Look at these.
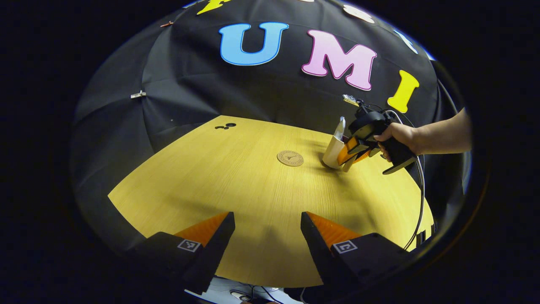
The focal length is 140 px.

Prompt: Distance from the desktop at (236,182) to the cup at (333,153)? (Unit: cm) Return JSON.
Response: {"answer_cm": 30}

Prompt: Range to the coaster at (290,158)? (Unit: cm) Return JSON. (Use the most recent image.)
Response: {"answer_cm": 45}

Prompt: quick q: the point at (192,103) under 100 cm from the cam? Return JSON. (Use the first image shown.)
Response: {"answer": true}

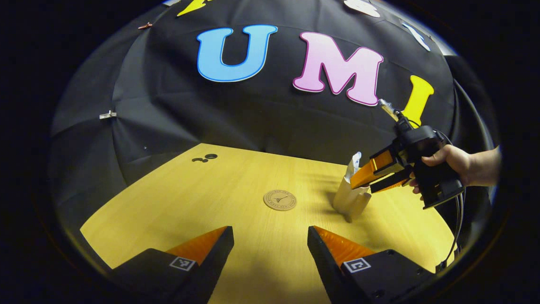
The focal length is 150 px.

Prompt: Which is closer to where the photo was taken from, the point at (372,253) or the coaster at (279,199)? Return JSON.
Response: {"answer": "point at (372,253)"}

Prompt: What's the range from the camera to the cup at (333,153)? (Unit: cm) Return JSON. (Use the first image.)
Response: {"answer_cm": 39}

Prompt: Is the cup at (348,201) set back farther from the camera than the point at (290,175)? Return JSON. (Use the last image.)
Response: {"answer": false}

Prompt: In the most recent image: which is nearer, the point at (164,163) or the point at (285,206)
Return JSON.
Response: {"answer": "point at (285,206)"}

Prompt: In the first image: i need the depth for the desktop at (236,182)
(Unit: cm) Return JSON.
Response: {"answer_cm": 32}

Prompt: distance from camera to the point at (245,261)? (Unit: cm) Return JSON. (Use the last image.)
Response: {"answer_cm": 19}

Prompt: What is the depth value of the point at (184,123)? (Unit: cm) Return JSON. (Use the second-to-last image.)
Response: {"answer_cm": 63}

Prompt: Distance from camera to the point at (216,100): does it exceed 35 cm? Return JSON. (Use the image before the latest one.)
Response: {"answer": true}

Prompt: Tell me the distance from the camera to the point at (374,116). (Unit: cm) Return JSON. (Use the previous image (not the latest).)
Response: {"answer_cm": 22}

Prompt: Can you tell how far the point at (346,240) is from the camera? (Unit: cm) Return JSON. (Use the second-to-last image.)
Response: {"answer_cm": 8}

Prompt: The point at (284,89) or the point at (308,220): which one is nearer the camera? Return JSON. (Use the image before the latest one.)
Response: {"answer": "point at (308,220)"}

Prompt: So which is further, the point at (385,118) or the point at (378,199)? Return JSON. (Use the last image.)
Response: {"answer": "point at (385,118)"}

